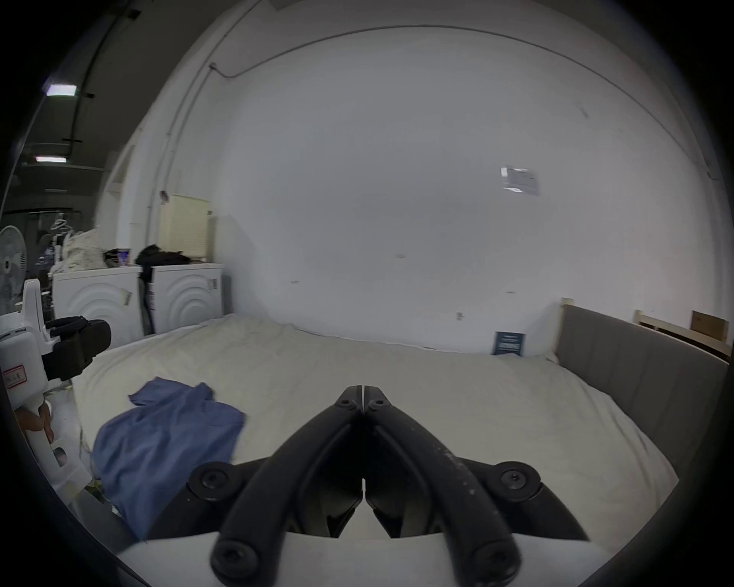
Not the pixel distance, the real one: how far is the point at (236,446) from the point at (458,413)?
I'd say 56.1 cm.
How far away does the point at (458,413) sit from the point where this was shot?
Looks like 51.4 cm.
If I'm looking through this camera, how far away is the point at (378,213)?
It's about 112.9 cm away.
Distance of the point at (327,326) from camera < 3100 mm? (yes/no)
yes
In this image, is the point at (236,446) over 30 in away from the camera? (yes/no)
no
